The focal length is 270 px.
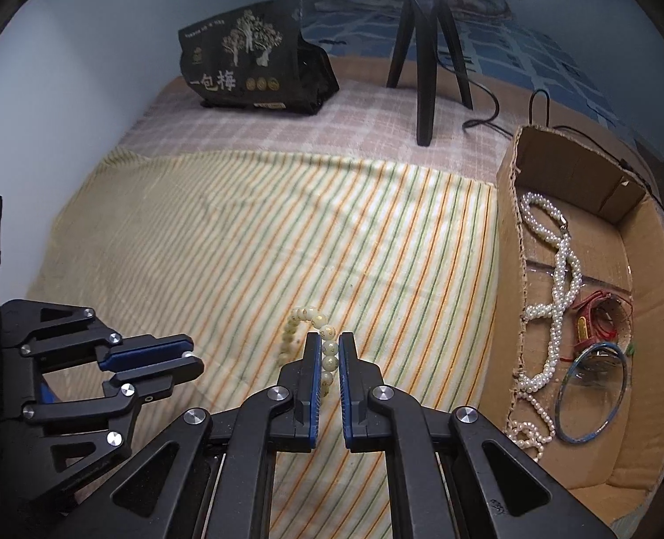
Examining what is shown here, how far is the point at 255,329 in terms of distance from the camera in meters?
0.175

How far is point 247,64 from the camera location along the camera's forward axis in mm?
242

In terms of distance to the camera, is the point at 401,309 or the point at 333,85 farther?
the point at 333,85

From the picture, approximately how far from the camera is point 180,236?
22.4cm

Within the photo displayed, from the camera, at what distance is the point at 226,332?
178 mm

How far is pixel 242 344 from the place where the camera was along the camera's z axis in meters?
0.172

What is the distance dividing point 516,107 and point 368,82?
20.5 cm

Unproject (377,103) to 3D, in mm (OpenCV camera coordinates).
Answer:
(54, -196, 273)

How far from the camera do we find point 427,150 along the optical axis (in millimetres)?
229

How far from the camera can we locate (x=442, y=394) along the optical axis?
0.139 m

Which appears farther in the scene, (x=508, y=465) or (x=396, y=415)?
(x=396, y=415)

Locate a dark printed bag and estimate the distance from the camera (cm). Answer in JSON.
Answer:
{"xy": [251, 57], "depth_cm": 23.4}

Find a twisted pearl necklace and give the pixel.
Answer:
(560,286)

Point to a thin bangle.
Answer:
[593,394]

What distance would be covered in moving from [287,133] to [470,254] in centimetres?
21.9

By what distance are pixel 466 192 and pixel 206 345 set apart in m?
0.233

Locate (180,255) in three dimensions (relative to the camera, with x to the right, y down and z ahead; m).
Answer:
(-0.135, -0.012, 0.215)

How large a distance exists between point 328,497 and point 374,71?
470 millimetres

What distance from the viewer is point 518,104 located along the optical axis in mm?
252

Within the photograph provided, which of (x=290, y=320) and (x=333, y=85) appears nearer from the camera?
(x=290, y=320)

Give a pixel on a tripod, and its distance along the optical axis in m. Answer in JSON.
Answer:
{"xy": [428, 57], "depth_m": 0.181}

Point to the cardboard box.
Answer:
[643,260]

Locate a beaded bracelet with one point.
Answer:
(328,352)
